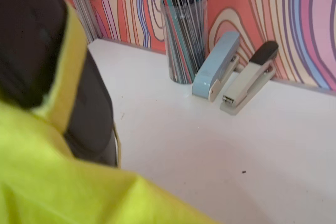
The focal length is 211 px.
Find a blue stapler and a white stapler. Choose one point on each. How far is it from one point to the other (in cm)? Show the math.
Blue stapler: at (216, 65), depth ~ 40.1 cm
White stapler: at (249, 78), depth ~ 38.1 cm
Difference across the image ~ 6.1 cm
Depth difference = 40.1 - 38.1 = 2.0 cm
Total distance = sqrt(difference across the image**2 + depth difference**2) = sqrt(6.1**2 + 2.0**2) = 6.4 cm
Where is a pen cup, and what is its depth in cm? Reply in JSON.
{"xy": [185, 25], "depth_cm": 37.6}
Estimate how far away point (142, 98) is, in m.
0.460
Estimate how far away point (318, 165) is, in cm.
30.3
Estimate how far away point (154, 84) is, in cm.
48.5
